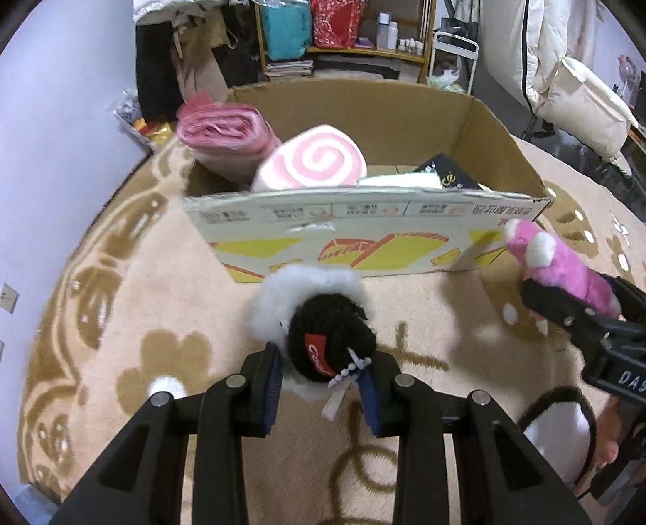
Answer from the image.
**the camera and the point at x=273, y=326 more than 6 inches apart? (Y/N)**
N.

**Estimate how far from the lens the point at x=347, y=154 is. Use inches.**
Approx. 6.2 inches.

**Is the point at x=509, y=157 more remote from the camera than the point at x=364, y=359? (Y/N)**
Y.

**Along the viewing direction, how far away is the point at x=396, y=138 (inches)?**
Approx. 9.6 inches.

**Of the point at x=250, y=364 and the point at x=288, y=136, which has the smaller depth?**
The point at x=250, y=364.

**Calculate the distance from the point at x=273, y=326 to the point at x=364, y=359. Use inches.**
Approx. 1.6 inches.

